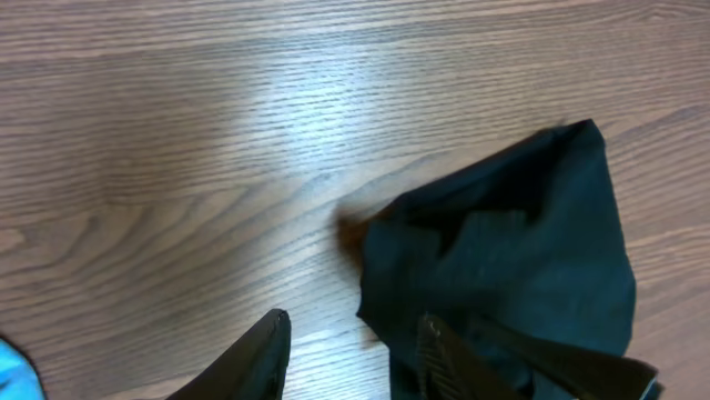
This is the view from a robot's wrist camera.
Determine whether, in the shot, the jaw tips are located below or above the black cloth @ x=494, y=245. below
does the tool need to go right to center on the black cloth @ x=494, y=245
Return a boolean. true
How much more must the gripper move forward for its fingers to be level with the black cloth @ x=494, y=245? 6.6in
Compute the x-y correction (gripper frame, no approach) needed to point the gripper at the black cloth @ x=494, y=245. 4.3in to the right, 3.3in down
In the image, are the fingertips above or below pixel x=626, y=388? above
